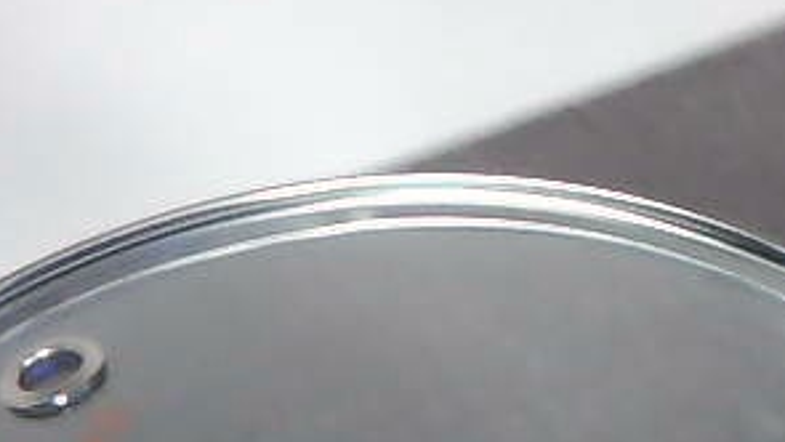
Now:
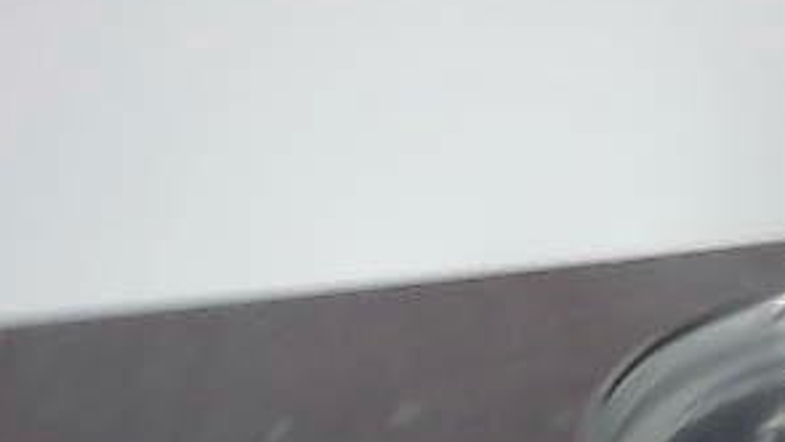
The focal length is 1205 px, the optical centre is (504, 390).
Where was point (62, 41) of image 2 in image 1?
out of view
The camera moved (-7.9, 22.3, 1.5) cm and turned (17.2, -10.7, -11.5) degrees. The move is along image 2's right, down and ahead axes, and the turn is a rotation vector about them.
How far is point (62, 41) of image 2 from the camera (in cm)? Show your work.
Same point in image 1: out of view, so can't triangulate
Depth ≈ 68.9 cm
